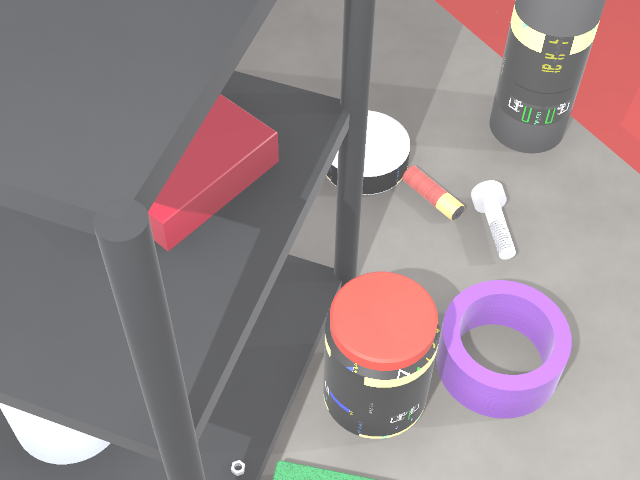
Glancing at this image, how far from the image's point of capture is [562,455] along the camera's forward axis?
76.0cm

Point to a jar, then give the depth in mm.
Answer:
[379,354], 672 mm

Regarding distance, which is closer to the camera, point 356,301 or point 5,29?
point 5,29

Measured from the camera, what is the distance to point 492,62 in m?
1.029

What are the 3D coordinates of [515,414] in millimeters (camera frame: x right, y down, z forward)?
(158, 141, 774)

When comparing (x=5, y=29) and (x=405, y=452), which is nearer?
(x=5, y=29)

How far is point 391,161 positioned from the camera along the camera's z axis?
0.896 m

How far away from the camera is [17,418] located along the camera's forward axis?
680mm

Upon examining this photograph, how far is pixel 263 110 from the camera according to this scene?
2.205 feet

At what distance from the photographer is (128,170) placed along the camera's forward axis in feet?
1.194

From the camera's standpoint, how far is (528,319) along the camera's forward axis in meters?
0.807

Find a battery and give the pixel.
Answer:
[433,193]

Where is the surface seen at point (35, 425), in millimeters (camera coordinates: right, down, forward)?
(-202, 132, 681)

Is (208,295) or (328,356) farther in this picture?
(328,356)

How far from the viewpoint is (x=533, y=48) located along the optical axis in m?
0.851

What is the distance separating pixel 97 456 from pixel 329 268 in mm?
253

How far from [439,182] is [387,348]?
0.961 ft

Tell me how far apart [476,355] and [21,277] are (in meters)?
0.395

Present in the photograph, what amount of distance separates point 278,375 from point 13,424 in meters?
0.208
